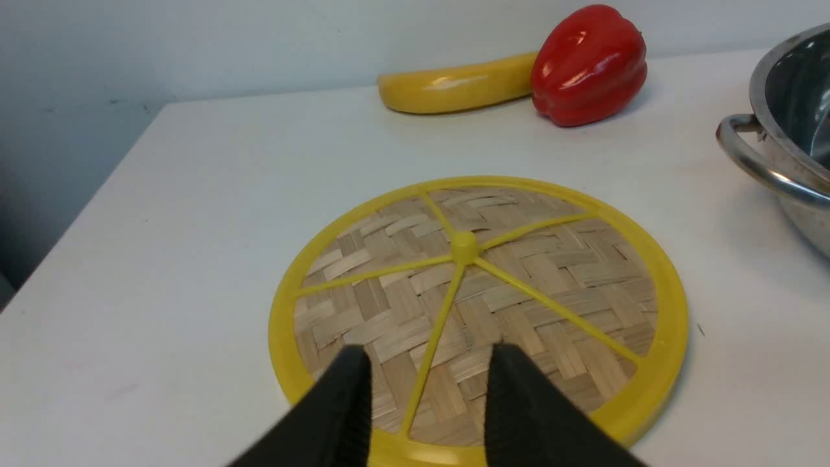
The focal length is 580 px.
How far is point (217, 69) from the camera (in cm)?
56.3
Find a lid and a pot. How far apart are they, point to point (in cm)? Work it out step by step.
Lid: pixel (474, 261), depth: about 30.3 cm
Pot: pixel (791, 167), depth: about 26.6 cm
Difference in the image plane: about 14.6 cm
Depth difference = 30.3 - 26.6 = 3.7 cm
Total distance = sqrt(difference in the image plane^2 + depth difference^2) = sqrt(14.6^2 + 3.7^2) = 15.1 cm
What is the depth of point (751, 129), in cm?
30.5
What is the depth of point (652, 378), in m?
0.26
